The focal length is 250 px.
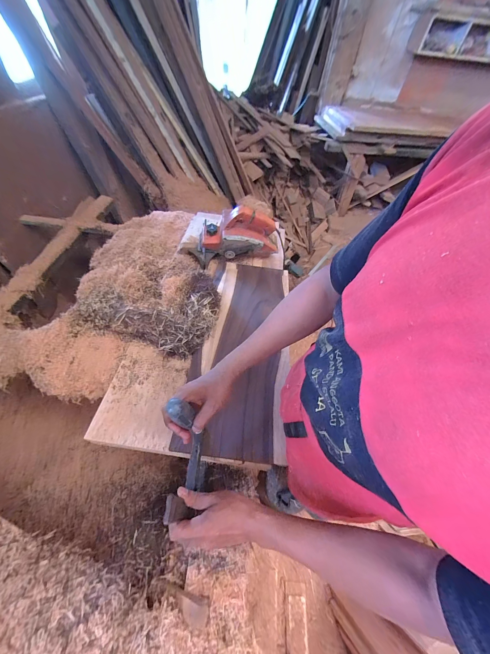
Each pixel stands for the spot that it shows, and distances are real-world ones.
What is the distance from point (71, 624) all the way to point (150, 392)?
0.413m

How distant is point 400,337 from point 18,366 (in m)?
0.941

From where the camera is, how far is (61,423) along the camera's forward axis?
1.336 m

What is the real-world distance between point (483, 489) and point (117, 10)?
2682 millimetres

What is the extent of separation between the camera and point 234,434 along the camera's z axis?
571 mm

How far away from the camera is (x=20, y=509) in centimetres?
105.7

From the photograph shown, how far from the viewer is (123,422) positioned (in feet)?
1.897

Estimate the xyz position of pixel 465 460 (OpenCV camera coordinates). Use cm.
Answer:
(14.2, 8.6, 16.2)

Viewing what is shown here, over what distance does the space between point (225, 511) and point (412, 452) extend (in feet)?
1.041

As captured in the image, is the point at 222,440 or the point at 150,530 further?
the point at 150,530

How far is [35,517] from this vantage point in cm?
104.4

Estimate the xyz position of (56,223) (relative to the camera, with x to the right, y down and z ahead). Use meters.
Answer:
(-0.945, -0.515, 1.254)

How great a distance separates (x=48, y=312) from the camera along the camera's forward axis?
148.0cm

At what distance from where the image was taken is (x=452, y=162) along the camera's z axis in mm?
221

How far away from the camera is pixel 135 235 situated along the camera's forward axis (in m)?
1.029

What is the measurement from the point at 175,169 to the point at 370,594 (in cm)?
225.8

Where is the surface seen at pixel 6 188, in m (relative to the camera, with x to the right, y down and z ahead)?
(-1.281, -0.743, 1.347)

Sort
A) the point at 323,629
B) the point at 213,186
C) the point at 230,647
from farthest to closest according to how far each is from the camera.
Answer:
the point at 213,186, the point at 323,629, the point at 230,647

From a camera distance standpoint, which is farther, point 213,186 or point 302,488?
point 213,186

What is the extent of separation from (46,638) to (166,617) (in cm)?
20.1

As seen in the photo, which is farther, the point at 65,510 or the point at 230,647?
the point at 65,510

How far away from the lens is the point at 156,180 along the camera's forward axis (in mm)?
1851

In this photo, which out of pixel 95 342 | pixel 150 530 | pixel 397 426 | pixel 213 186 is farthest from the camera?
pixel 213 186
